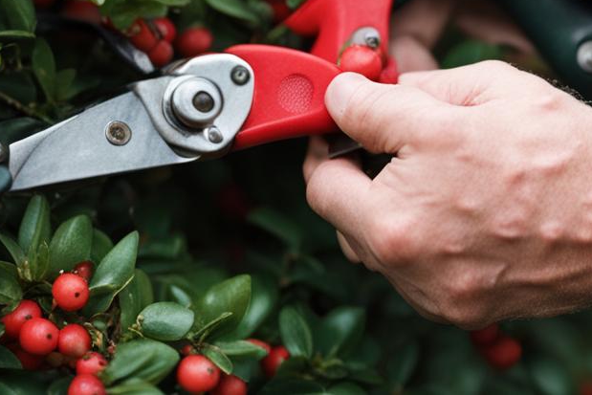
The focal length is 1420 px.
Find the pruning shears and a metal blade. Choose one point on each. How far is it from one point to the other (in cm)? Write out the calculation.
Pruning shears: pixel (195, 102), depth ≈ 37.4 cm
Metal blade: pixel (93, 146), depth ≈ 36.9 cm
Difference across the image ≈ 2.9 cm
Depth difference = 37.4 - 36.9 = 0.5 cm
Total distance = √(difference across the image² + depth difference²) = √(2.9² + 0.5²) = 2.9 cm
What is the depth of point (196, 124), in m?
0.376
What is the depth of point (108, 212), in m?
0.413
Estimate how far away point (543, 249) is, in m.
0.376
